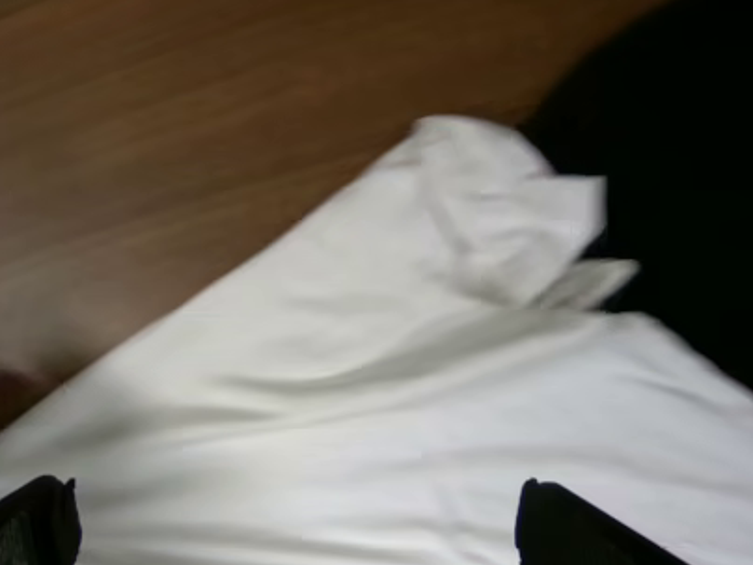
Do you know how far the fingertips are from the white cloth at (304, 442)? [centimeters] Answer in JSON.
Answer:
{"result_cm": 34.8}
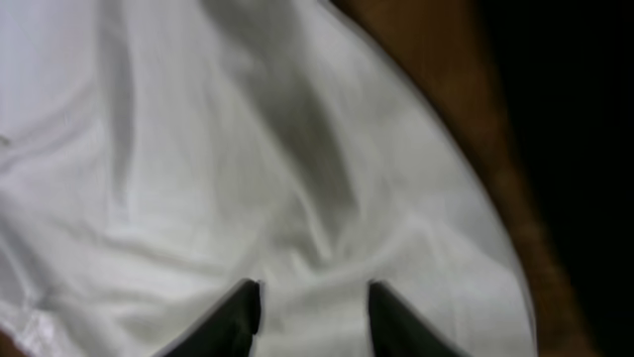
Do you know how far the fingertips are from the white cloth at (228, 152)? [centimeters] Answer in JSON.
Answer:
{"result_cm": 9.6}
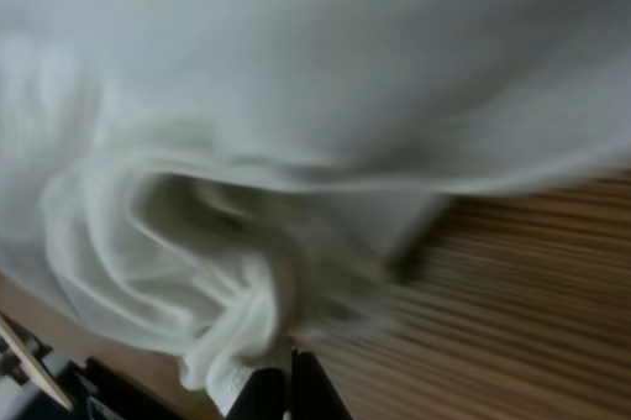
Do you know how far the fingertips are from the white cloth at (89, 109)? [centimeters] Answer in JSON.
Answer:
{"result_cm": 10.2}
